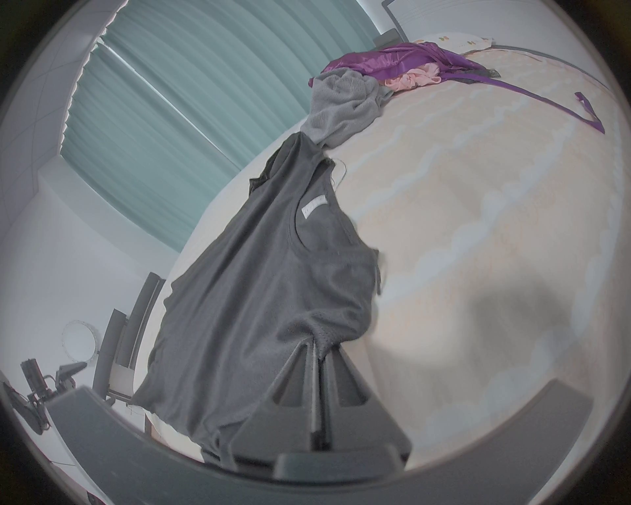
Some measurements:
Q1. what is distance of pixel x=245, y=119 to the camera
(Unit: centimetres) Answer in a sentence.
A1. The depth is 112.0 cm.

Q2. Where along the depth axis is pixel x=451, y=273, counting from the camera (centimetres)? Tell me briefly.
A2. 7.8 cm, roughly.

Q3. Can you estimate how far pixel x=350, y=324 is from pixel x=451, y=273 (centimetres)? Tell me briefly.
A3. About 6.3 cm.

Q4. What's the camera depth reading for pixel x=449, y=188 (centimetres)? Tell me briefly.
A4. Maybe 10.1 cm.

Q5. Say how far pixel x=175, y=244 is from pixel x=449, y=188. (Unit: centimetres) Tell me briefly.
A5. Straight line: 279.5 cm.

